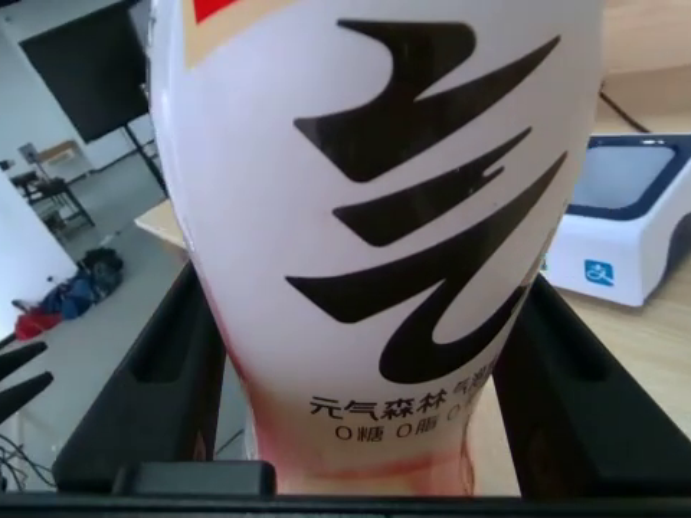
Tell me: the point at (x=647, y=295) or the point at (x=652, y=64), which is nearer the camera? -> point at (x=647, y=295)
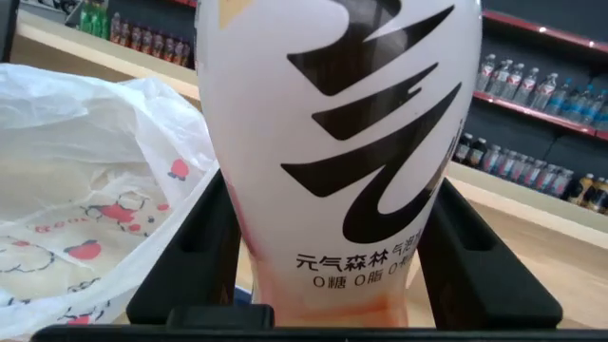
Tell me: the point at (x=119, y=272) or the point at (x=385, y=139), which is nearer the camera? -> point at (x=385, y=139)
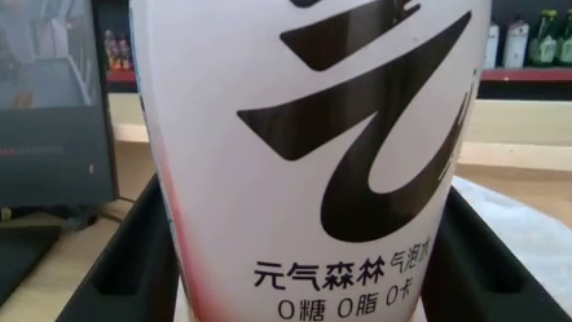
Tell me: the point at (x=61, y=212) or the point at (x=271, y=190), which is nearer the camera? -> point at (x=271, y=190)
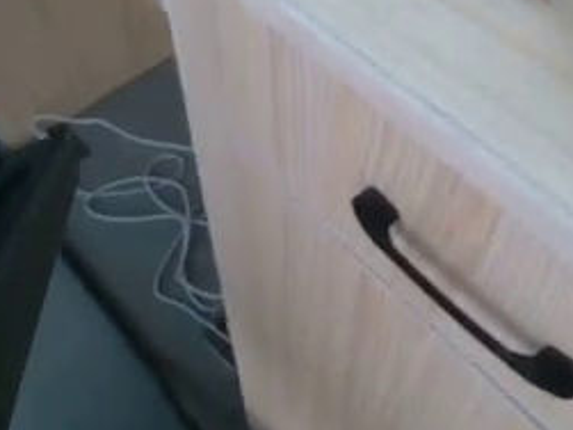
Tell me: the point at (x=439, y=99) or the point at (x=156, y=248), which is nearer the camera? -> point at (x=439, y=99)
